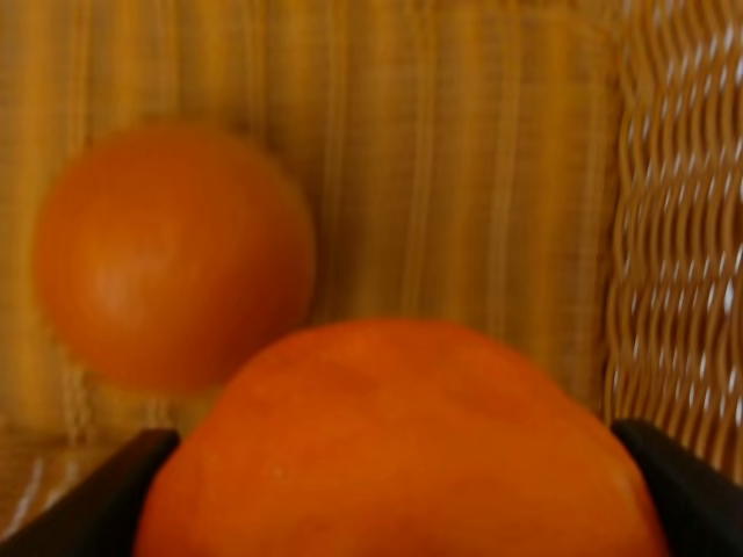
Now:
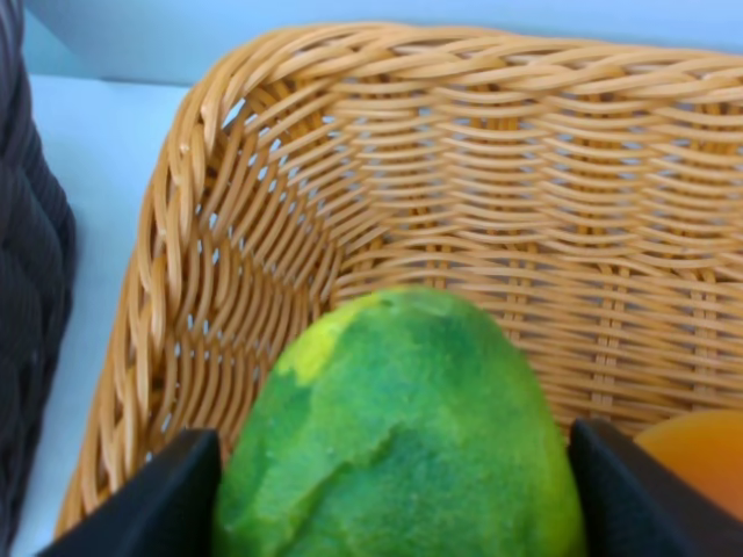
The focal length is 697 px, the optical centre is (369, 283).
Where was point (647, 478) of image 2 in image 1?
on the gripper
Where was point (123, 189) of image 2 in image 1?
out of view
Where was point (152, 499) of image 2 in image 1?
on the gripper
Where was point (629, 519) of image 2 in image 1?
on the gripper
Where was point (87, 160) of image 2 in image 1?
out of view
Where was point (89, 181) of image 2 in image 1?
out of view
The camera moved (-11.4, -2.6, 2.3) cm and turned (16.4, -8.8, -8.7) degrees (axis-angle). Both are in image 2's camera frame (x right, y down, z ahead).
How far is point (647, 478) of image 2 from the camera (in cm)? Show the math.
Match in image 1: it moves with the camera, so can't triangulate
Depth by eye ≈ 10.5 cm
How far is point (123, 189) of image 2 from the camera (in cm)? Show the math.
Match in image 1: out of view, so can't triangulate
Depth by eye ≈ 36.0 cm
